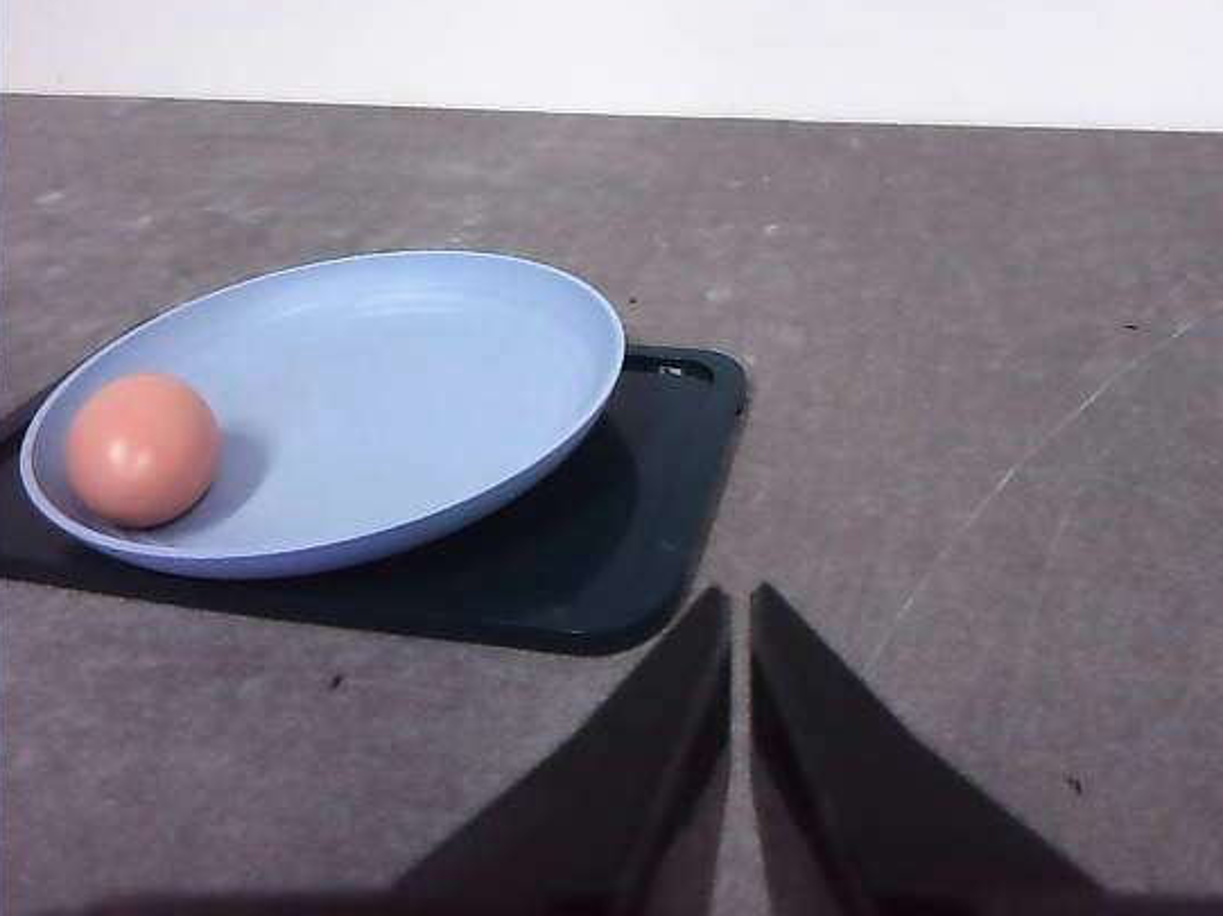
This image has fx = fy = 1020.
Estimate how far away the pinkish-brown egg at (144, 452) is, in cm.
34.0
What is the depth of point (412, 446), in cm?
36.2
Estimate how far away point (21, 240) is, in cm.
54.5
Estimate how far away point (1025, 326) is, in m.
0.455
